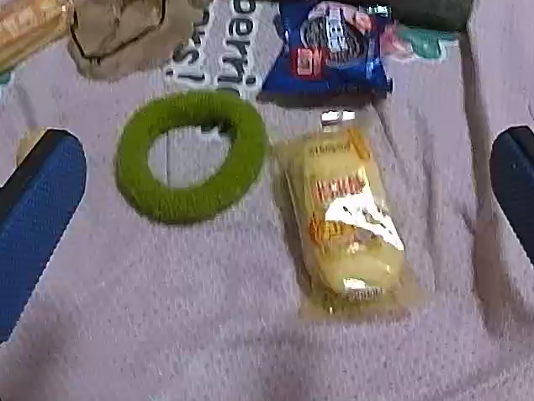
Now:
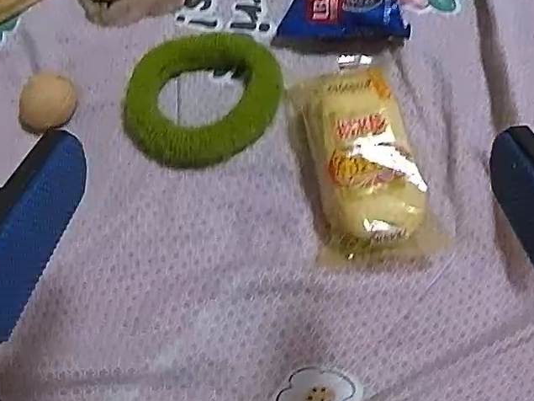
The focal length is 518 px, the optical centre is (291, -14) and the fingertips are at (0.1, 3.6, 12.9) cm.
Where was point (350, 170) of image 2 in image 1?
[329, 232]
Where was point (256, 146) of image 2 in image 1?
[241, 203]
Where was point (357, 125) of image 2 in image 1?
[336, 187]
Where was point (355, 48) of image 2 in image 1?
[338, 103]
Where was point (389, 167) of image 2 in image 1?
[366, 228]
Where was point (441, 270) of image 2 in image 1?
[418, 320]
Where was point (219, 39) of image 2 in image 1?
[206, 96]
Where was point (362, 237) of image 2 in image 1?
[341, 293]
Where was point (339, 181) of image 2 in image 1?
[318, 242]
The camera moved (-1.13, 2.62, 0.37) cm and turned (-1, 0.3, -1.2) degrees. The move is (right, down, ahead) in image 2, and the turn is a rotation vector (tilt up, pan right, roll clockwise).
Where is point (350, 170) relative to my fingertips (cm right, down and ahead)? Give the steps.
Match in image 1: (329, 232)
Lens distortion: too large to triangulate
Estimated depth ≈ 20.3 cm
Right of the camera ≈ 2.5 cm
Down from the camera ≈ 7.6 cm
From the fingertips = (right, down, depth) - fingertips = (2.5, 7.6, 20.3) - (0.1, 3.6, 12.9) = (2.4, 4.0, 7.4) cm
Is that point where the fingertips would close? no
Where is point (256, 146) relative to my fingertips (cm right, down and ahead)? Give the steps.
Match in image 1: (241, 203)
Lens distortion: too large to triangulate
Estimated depth ≈ 23.9 cm
Right of the camera ≈ -1.7 cm
Down from the camera ≈ 7.6 cm
From the fingertips = (right, down, depth) - fingertips = (-1.7, 7.6, 23.9) - (0.1, 3.6, 12.9) = (-1.8, 4.0, 11.0) cm
Is that point where the fingertips would close? no
